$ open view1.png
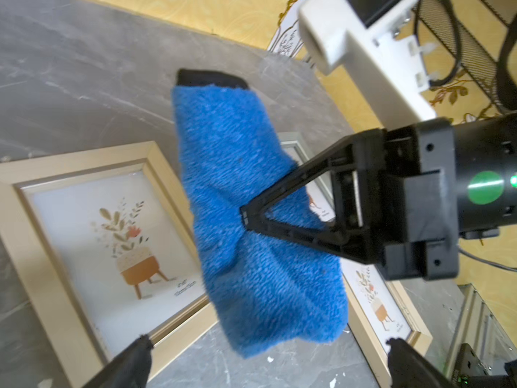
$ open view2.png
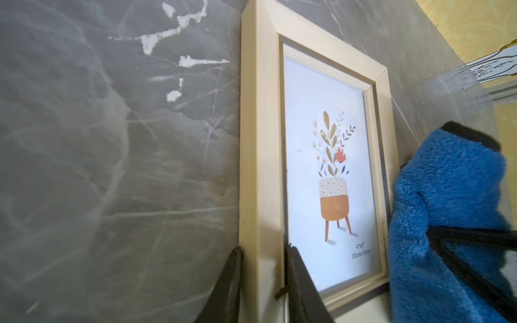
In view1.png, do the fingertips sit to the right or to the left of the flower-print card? Right
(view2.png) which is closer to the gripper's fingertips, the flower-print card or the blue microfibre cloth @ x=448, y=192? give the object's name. The flower-print card
